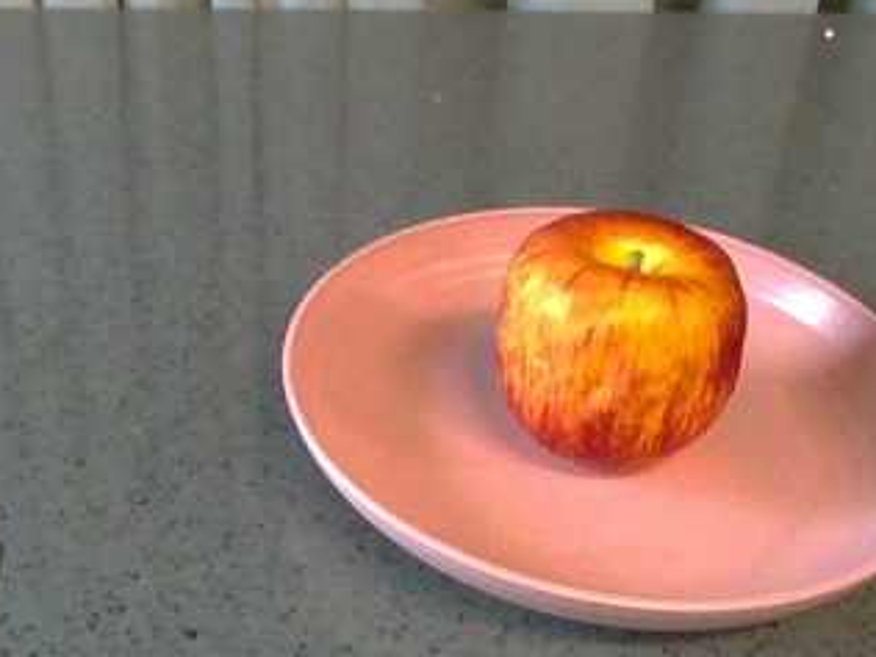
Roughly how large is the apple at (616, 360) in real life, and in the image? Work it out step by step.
Physical size ≈ 7.3 cm
Endpoints: (601, 468), (637, 215)
Size in pixels = sqrt((637 - 601)^2 + (468 - 215)^2) = 256 px
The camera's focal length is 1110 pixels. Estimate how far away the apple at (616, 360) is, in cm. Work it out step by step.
Distance from the camera = focal length * physical size / size in pixels = 1110 * 7.3 / 256 = 31.7 cm
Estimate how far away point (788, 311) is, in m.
0.377
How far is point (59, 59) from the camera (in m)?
0.645
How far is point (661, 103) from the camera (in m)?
0.593
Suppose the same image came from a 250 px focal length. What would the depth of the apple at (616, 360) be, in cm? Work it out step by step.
Distance from the camera = focal length * physical size / size in pixels = 250 * 7.3 / 256 = 7.1 cm
